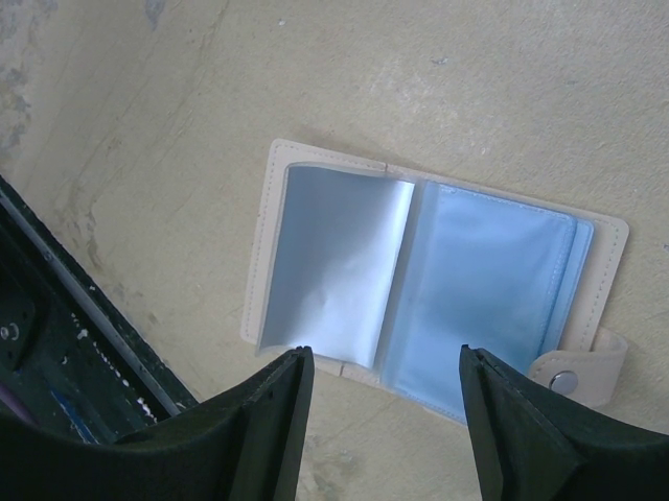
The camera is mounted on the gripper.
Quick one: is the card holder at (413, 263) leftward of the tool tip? no
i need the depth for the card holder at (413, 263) 20 cm
